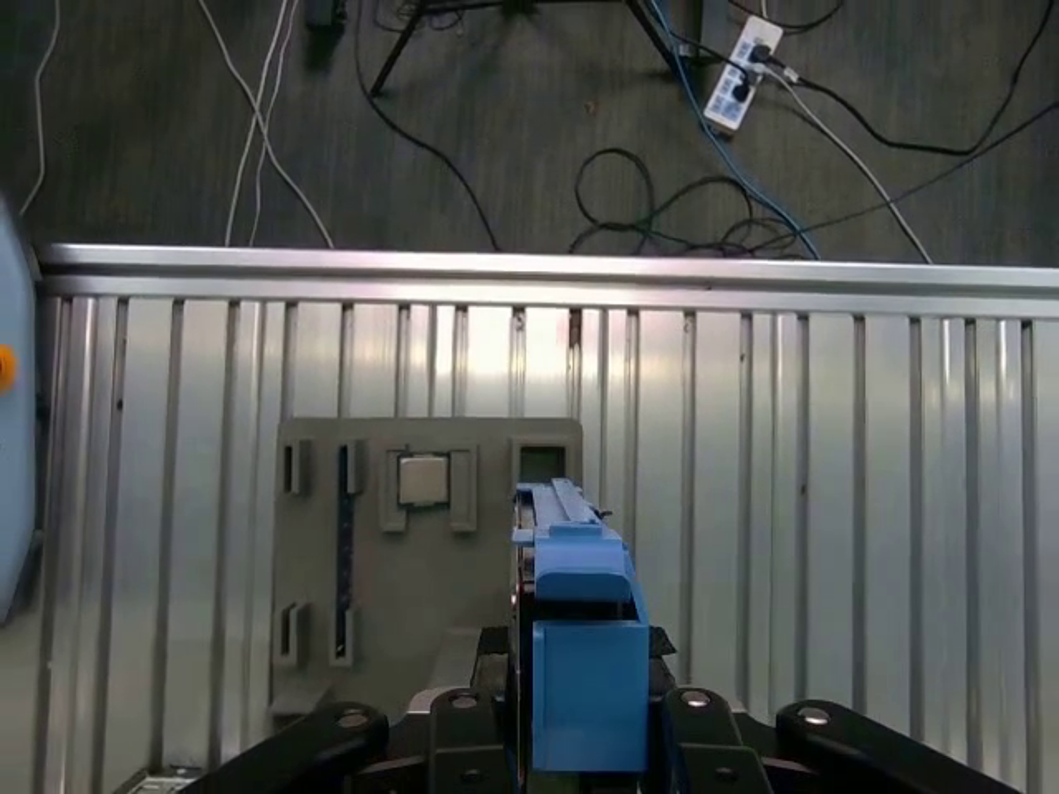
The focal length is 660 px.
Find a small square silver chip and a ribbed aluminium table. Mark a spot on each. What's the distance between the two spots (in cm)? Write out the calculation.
Small square silver chip: at (426, 480), depth ≈ 43.4 cm
Ribbed aluminium table: at (828, 498), depth ≈ 45.2 cm
Offset in the image plane ≈ 27.5 cm
Depth offset = 45.2 - 43.4 = 1.8 cm
Distance = √(offset in the image plane² + depth offset²) = √(27.5² + 1.8²) = 27.6 cm
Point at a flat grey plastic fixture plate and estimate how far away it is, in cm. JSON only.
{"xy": [323, 548], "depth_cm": 44.0}
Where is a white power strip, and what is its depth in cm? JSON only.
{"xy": [733, 75], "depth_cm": 130.5}
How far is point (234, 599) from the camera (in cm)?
44.7
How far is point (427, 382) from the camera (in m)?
0.457
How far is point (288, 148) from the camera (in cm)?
132.2
